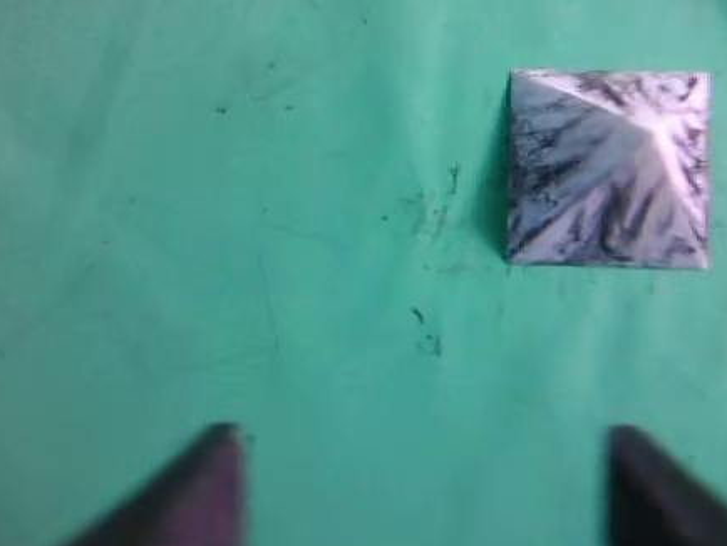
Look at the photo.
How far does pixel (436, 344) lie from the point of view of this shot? 250 millimetres
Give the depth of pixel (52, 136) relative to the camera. 266 millimetres
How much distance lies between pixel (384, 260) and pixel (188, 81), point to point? 85 millimetres
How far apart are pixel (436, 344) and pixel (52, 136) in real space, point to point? 137 millimetres
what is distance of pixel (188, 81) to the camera 264 millimetres
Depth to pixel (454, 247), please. 252 millimetres
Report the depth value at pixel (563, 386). 249 millimetres
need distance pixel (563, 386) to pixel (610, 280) 35 millimetres
